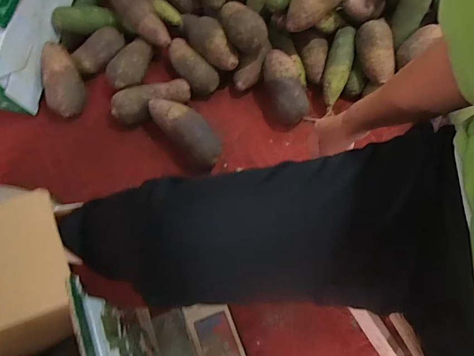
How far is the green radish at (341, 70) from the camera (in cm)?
73.9
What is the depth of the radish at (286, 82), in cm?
74.7
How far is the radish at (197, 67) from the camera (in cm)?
75.6
